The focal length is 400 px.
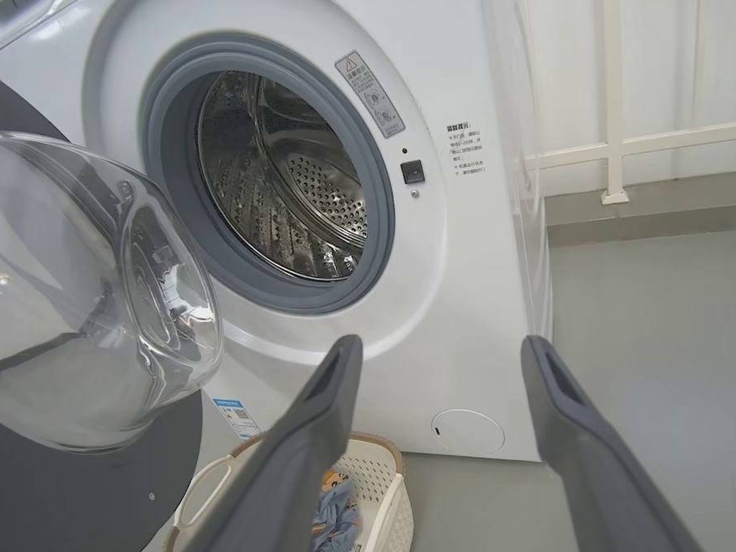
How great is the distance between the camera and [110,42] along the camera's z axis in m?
0.450

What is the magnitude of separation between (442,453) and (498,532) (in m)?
0.130

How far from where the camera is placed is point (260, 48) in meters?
0.386

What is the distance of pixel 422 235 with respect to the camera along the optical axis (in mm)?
422

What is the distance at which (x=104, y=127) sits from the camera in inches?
20.18

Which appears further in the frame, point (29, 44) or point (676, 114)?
point (676, 114)

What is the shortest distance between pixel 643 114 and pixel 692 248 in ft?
1.225

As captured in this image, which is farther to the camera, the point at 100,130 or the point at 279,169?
the point at 279,169

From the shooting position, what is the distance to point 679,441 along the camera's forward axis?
19.32 inches

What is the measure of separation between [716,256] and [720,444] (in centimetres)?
55.3

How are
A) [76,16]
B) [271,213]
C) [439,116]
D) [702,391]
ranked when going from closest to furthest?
[439,116], [76,16], [702,391], [271,213]

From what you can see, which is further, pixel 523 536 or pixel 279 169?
pixel 279 169

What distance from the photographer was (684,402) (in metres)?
0.537

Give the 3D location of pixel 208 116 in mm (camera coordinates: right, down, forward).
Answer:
(-205, -208, 554)

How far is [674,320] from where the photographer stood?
2.257 feet

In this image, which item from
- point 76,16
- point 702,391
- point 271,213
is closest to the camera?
point 76,16

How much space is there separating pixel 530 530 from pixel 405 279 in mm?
357

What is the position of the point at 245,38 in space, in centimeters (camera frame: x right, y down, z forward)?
(-11.2, -22.1, 38.7)

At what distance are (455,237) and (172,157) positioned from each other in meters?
0.361

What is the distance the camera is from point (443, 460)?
0.599 m

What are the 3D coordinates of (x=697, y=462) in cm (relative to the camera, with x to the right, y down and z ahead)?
(43.3, 24.8, 45.7)

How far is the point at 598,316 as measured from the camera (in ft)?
2.542

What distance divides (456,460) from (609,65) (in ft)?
3.061
